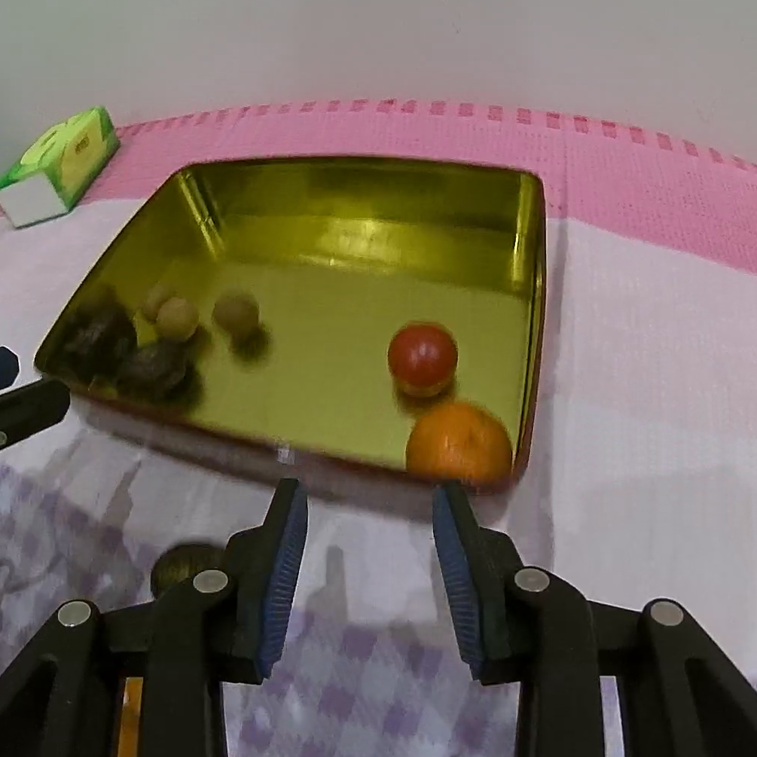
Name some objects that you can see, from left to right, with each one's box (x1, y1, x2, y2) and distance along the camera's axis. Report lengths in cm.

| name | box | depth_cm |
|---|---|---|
| gold metal tray | [35, 157, 545, 481] | 27.3 |
| dark wrinkled fruit | [59, 301, 136, 384] | 21.4 |
| dark wrinkled fruit | [116, 340, 189, 402] | 21.4 |
| small brown round fruit | [139, 282, 175, 322] | 24.9 |
| dark green round object | [151, 542, 223, 599] | 16.0 |
| small brown round fruit | [154, 297, 199, 343] | 23.8 |
| small brown round fruit | [212, 292, 261, 343] | 24.0 |
| red tomato | [388, 322, 457, 397] | 19.5 |
| orange object | [406, 401, 513, 484] | 16.1 |

